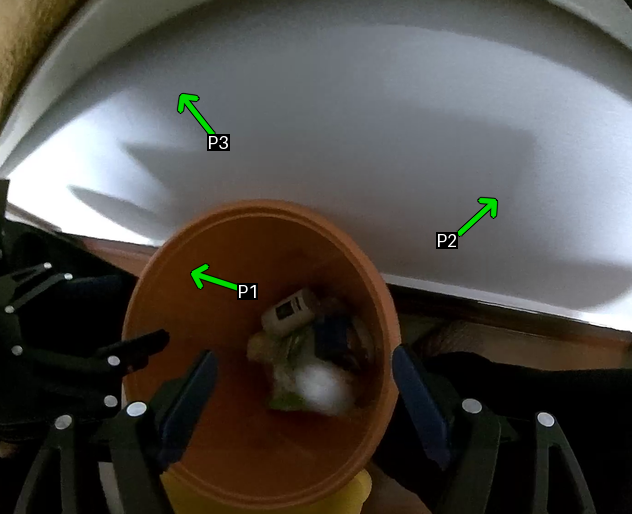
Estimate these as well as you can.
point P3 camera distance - 11.9 cm.
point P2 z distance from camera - 14.2 cm.
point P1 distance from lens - 24.1 cm.
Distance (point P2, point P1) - 24.6 cm.
